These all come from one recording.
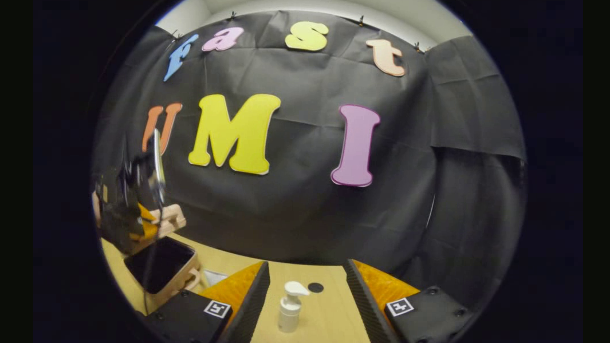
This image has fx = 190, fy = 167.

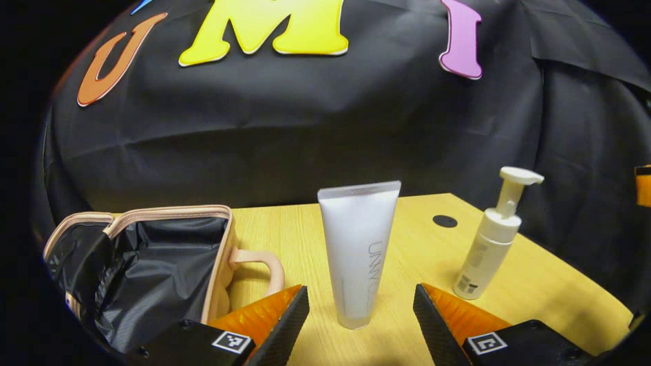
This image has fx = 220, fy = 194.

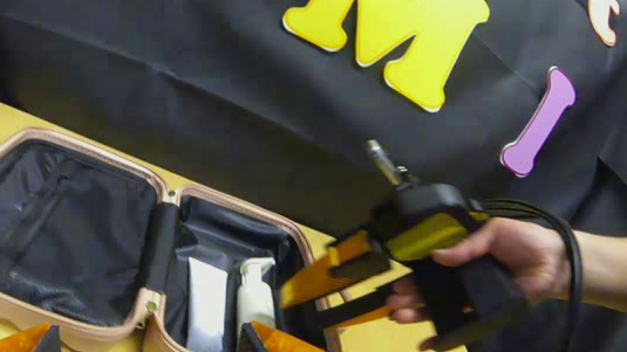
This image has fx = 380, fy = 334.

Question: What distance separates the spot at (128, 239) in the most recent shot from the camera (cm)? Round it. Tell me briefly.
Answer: Depth: 35 centimetres.

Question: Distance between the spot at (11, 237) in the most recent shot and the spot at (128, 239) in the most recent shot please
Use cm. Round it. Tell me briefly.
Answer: Straight line: 13 centimetres.

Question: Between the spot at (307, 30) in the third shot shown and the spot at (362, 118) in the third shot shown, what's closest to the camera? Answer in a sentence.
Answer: The spot at (307, 30) in the third shot shown is nearer.

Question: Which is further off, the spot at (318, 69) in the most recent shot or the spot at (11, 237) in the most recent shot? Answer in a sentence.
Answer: The spot at (318, 69) in the most recent shot, it's more distant.

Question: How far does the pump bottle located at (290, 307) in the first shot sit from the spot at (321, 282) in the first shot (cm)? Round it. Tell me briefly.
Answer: Close to 34 centimetres.

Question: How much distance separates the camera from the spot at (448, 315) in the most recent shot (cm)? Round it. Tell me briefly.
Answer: Looks like 27 centimetres.

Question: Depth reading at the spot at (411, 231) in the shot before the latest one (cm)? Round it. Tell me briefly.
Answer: Roughly 35 centimetres from the viewpoint.

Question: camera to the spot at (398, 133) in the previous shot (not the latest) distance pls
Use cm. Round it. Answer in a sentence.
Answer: The camera is 44 centimetres from the spot at (398, 133) in the previous shot (not the latest).

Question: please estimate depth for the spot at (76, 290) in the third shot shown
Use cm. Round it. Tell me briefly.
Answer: Looks like 25 centimetres.

